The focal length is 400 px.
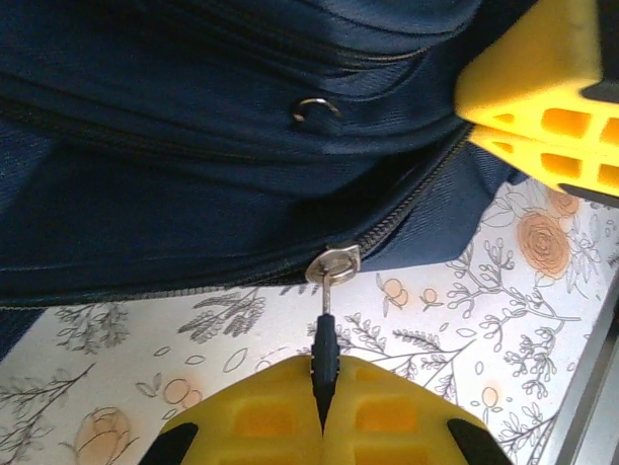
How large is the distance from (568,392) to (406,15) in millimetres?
209

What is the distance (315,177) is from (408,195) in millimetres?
28

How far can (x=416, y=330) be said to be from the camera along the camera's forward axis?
18.0 centimetres

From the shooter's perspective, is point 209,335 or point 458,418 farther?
point 209,335

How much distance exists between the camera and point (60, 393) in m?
0.129

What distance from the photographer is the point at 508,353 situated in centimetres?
19.5

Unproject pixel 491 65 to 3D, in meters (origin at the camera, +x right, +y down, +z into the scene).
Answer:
(0.046, -0.042, 0.098)

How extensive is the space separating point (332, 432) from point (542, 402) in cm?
17.9

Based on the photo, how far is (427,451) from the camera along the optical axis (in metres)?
0.058

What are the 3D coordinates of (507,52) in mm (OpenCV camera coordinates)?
(48, -44, 94)

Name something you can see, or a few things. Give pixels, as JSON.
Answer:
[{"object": "silver slider", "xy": [333, 264]}]

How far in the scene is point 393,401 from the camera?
7.0 cm

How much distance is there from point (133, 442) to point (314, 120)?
12.0 centimetres

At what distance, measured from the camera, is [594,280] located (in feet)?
0.759

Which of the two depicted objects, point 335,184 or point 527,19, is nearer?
point 527,19

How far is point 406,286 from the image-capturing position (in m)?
0.185

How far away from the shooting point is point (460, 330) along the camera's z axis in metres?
0.188

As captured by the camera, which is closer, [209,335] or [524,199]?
[209,335]
